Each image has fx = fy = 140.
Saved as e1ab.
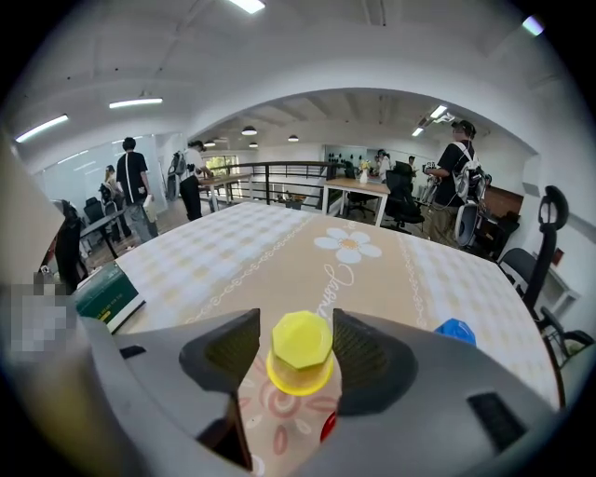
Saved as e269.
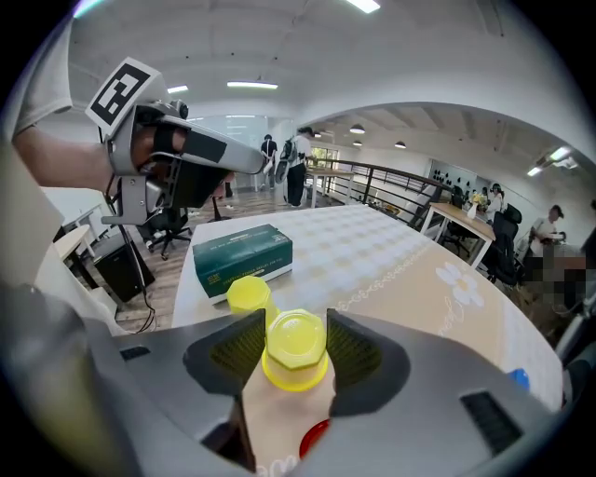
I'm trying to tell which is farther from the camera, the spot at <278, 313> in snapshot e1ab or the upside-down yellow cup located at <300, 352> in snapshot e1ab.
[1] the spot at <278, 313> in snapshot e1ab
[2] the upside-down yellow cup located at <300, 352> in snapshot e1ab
1

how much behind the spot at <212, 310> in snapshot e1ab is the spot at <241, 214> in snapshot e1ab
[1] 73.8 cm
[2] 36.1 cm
2

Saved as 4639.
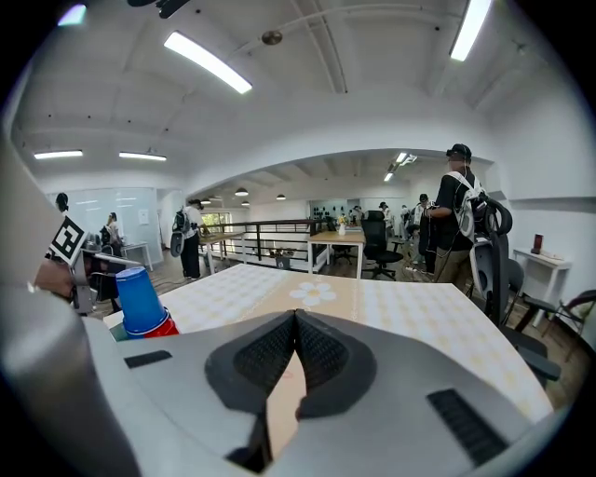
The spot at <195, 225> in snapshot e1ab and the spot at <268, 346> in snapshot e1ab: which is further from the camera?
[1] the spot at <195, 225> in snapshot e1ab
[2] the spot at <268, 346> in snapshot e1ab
1

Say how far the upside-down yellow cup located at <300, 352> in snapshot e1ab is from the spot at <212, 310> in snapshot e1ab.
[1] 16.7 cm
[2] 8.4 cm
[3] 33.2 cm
1

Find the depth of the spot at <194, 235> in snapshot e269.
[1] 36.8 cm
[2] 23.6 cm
1

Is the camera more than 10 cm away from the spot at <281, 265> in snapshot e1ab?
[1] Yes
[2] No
1

